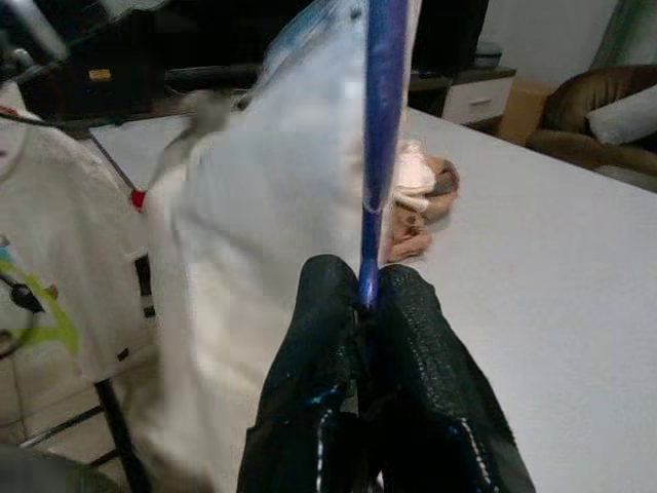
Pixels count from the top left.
Prompt: Please tell me whether the spot at 571,395 or the spot at 35,405 is farther from the camera.
Response: spot at 35,405

Prompt: For this image, determine the depth of the spot at 365,231. I need it in meters. Just the number.
Response: 0.088

Prompt: which is deeper the spot at 600,400 or the spot at 410,345
Response: spot at 600,400

Prompt: Please tell me the depth of the spot at 602,401 as seen from the camera. I need it in meters. Just the number.
Response: 0.332

Prompt: How far away does the spot at 377,209 sit from the point where this was shot? I need it in meters. Just the number.
Response: 0.083

